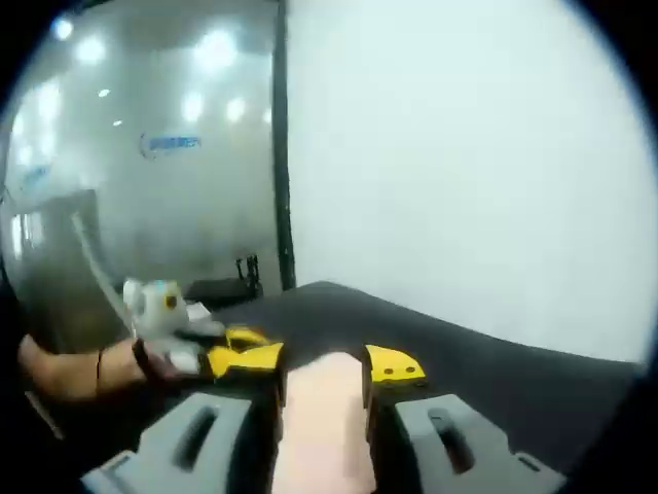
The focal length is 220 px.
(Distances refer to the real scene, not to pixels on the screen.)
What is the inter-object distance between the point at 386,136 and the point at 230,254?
0.660m

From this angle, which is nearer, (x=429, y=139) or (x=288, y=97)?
(x=429, y=139)

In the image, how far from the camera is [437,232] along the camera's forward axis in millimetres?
436

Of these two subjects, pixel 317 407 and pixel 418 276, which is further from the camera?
pixel 418 276

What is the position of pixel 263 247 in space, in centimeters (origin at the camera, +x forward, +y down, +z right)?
(84.2, 0.1, -25.5)

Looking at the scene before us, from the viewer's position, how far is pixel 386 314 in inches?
20.03

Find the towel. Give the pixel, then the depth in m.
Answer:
(319, 427), 0.202 m

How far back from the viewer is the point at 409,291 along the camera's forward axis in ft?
1.688

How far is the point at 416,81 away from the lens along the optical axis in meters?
0.376

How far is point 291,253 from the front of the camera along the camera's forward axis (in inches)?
34.89

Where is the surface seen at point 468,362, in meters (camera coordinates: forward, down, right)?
(0.292, 0.210, 0.255)

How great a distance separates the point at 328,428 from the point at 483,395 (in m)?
0.237

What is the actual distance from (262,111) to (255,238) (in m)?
0.516

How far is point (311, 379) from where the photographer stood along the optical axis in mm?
298

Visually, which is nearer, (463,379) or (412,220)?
(463,379)

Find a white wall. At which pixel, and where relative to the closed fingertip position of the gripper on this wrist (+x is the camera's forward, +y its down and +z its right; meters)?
(463, 153), offset (0.225, -0.247, 0.267)

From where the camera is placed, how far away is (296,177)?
0.793 m

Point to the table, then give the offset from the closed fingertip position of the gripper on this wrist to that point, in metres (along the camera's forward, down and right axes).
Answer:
(495, 360), offset (0.145, 0.157, 0.301)

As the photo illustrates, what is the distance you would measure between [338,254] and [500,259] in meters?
0.473

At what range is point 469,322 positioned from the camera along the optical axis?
39.3 centimetres
